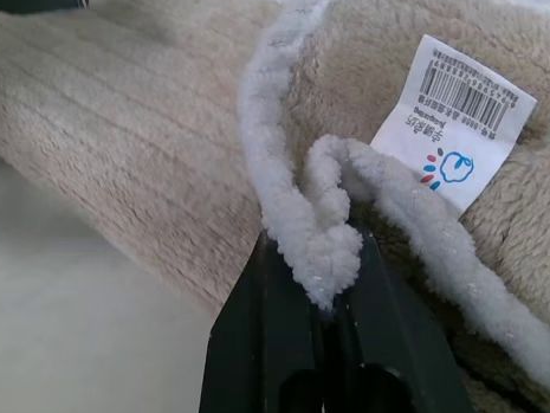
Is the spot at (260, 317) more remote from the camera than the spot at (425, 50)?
Nope.
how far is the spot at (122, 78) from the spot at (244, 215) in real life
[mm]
62 mm.
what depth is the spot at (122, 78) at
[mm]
132 mm.
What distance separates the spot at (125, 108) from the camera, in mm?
126 mm.
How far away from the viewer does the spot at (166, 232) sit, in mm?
113 mm.
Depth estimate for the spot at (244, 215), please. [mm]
101 mm.
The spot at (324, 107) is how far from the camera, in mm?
107 mm.
